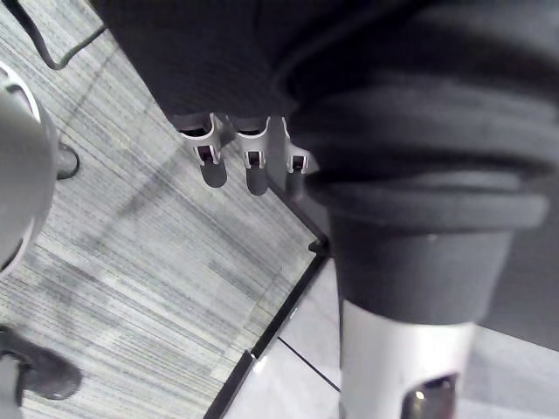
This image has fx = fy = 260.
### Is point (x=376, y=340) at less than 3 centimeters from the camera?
no

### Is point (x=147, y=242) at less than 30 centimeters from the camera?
no

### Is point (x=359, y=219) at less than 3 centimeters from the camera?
no

